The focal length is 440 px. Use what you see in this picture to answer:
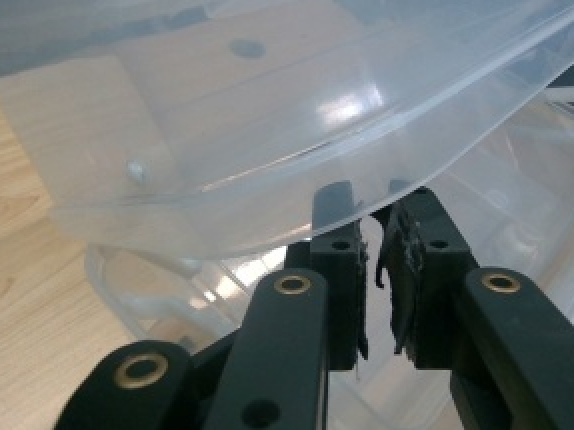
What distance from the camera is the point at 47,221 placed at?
349 millimetres

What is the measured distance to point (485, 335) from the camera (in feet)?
0.207

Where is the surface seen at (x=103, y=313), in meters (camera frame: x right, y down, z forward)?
(-0.120, 0.065, 0.299)

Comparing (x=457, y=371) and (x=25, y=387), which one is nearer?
(x=457, y=371)

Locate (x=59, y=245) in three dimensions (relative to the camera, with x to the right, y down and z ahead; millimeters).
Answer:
(-163, 22, 334)

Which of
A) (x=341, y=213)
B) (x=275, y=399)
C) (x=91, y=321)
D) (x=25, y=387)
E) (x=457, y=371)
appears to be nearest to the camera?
(x=275, y=399)

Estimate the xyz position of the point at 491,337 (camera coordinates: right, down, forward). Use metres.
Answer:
(0.030, 0.018, 0.061)

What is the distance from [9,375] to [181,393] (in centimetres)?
26.5

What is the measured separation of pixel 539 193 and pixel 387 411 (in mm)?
273

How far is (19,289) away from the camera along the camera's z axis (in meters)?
0.308

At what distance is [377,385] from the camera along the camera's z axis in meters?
0.275

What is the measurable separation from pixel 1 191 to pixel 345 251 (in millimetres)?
366

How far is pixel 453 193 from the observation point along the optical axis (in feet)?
1.262

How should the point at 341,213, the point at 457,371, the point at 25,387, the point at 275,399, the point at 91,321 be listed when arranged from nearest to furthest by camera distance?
the point at 275,399 → the point at 457,371 → the point at 341,213 → the point at 25,387 → the point at 91,321

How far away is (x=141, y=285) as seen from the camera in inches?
12.18

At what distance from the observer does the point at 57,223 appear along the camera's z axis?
0.346 meters

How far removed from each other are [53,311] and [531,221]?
0.387 metres

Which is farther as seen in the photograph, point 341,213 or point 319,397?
point 341,213

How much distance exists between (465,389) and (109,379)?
0.184 ft

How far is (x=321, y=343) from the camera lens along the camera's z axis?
6.2cm

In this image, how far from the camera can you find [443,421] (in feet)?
0.855

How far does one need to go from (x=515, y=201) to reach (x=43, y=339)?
1.286ft

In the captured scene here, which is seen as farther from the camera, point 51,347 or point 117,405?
point 51,347
